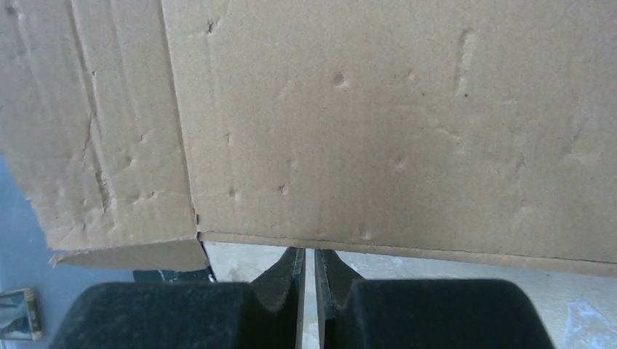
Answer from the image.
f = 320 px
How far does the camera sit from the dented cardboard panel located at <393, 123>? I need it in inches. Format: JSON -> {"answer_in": 4.1}
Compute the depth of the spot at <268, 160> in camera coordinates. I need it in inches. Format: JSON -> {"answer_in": 4.7}
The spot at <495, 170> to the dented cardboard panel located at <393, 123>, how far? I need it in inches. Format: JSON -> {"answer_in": 1.4}
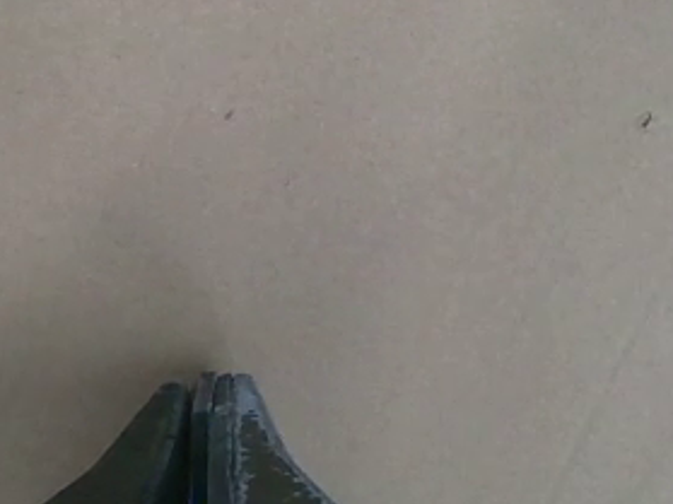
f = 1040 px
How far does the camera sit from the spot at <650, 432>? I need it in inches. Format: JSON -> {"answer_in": 7.2}
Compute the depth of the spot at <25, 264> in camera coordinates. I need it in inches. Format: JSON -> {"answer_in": 5.3}
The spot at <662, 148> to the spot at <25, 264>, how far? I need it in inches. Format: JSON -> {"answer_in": 4.0}
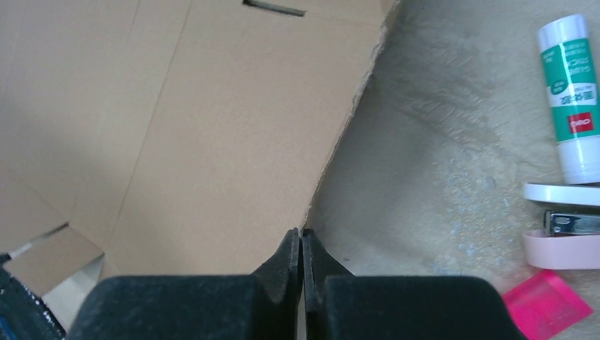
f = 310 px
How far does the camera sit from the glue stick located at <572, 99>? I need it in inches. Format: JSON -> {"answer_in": 5.8}
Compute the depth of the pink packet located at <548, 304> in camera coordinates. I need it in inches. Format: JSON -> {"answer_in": 5.9}
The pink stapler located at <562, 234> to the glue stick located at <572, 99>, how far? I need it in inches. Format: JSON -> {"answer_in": 2.6}
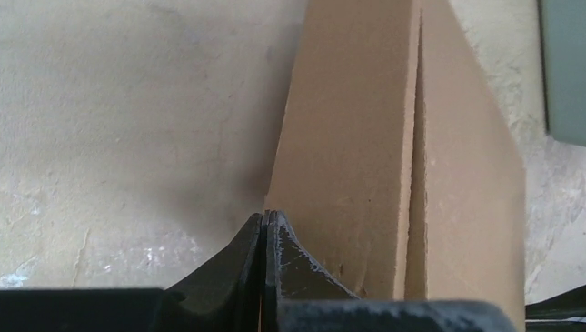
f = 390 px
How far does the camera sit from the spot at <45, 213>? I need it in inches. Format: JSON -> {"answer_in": 7.7}
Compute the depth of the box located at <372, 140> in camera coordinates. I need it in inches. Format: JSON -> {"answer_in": 6.4}
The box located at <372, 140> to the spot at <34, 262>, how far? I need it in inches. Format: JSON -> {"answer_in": 7.0}
